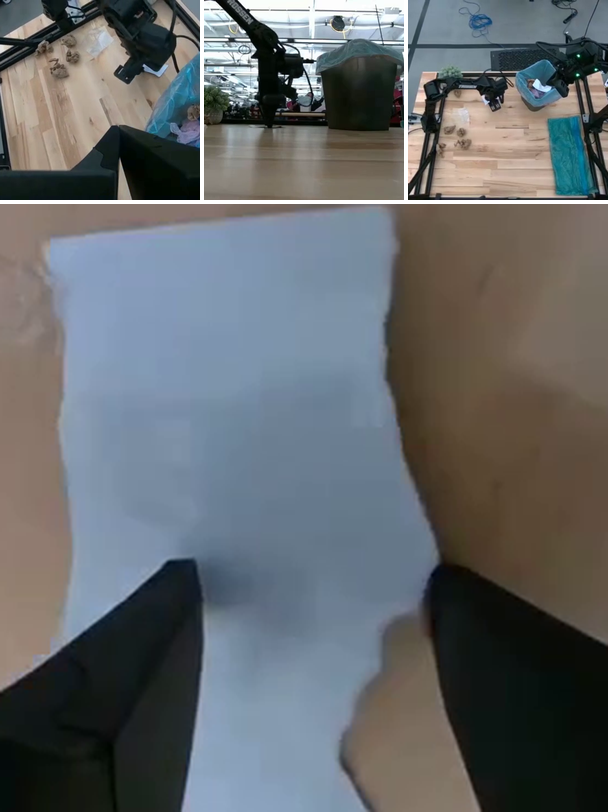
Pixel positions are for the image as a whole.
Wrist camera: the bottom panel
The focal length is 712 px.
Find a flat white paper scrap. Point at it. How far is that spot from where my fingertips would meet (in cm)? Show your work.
Where the fingertips would meet: pixel (331, 603), depth ≈ 11.0 cm
Flat white paper scrap: pixel (241, 493), depth ≈ 10.7 cm
Ahead = object depth - fingertip depth = 10.7 - 11.0 = -0.3 cm
Right of the fingertips ≈ -1.4 cm
Down from the fingertips ≈ -1.7 cm
Total distance = sqrt(ahead^2 + right^2 + down^2) = sqrt((-0.3)^2 + (-1.4)^2 + (-1.7)^2) = 2.2 cm
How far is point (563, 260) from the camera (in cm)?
9.3
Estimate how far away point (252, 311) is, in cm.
10.0
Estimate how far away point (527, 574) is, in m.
0.105
